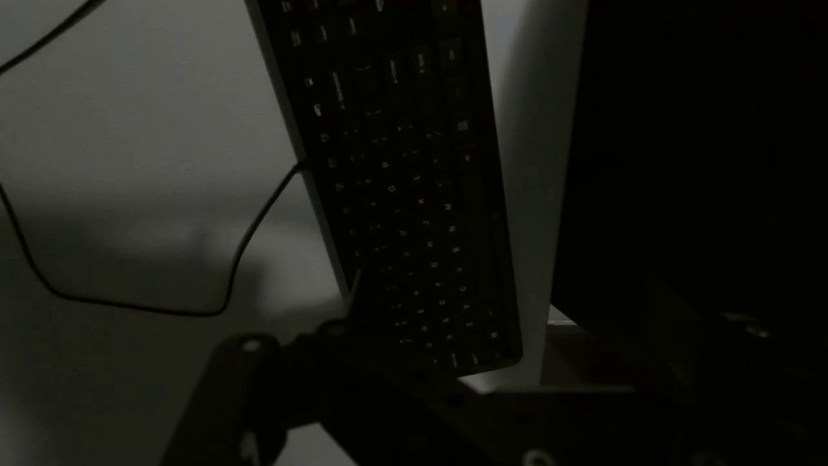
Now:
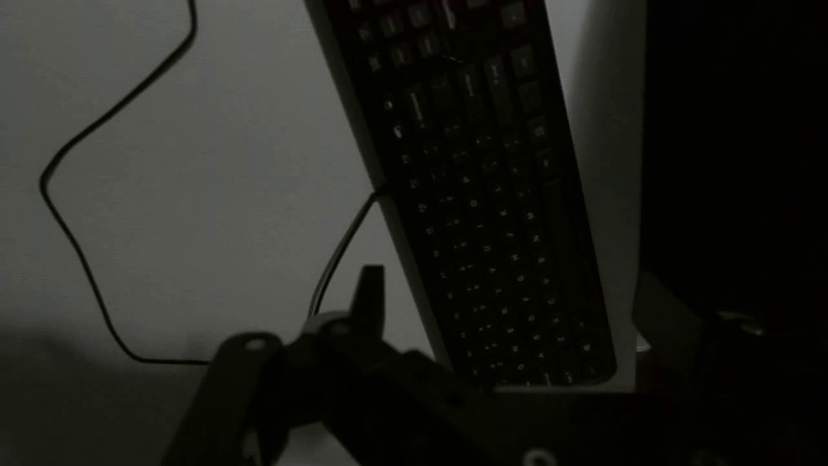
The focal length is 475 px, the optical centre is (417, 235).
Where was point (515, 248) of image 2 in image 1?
[430, 235]
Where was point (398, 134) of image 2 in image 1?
[318, 113]
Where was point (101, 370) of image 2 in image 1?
[24, 302]
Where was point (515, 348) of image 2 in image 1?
[424, 328]
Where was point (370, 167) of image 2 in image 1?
[293, 140]
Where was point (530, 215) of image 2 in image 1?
[448, 206]
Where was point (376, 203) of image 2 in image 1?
[299, 175]
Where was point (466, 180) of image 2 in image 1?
[385, 165]
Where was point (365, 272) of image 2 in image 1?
on the gripper
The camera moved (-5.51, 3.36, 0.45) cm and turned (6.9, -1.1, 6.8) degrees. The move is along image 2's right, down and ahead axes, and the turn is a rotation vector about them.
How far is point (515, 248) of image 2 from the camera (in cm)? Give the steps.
Match in image 1: (430, 235)
Lens distortion: small
Corrected for the turn = (430, 235) rotated by (-6.9, 1.1, -6.8) degrees = (443, 290)
Disparity in x = 443 - 515 = -72 px
Pixels from centre = 443 - 417 = 26 px
Depth = (focal length * move right - pixels from centre * move ahead) / disparity = (475 * (-5.51) - 26 * 0.45) / (-72) = (-2617.25 - 11.7) / (-72) = -2628.95 / (-72) = 36.5 cm
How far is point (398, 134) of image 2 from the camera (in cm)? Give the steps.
Match in image 1: (318, 113)
Lens distortion: small
Corrected for the turn = (318, 113) rotated by (-6.9, 1.1, -6.8) degrees = (319, 184)
Disparity in x = 319 - 398 = -79 px
Pixels from centre = 319 - 417 = -98 px
Depth = (focal length * move right - pixels from centre * move ahead) / disparity = (475 * (-5.51) - (-98) * 0.45) / (-79) = (-2617.25 - (-44.1)) / (-79) = -2573.15 / (-79) = 32.6 cm
